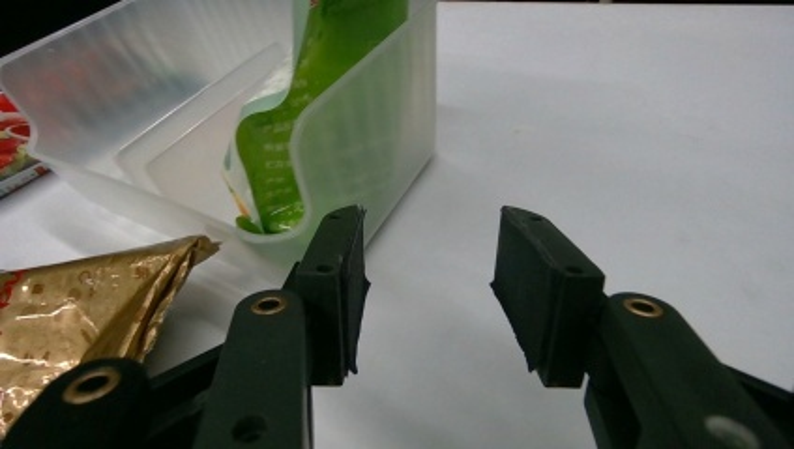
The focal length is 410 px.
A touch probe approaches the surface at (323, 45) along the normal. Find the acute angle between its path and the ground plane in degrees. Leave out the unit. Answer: 5
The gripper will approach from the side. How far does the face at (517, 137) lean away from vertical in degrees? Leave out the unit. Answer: 90
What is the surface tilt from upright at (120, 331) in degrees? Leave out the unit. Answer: 65
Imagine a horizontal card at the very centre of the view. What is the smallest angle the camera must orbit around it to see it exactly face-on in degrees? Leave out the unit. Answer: 44
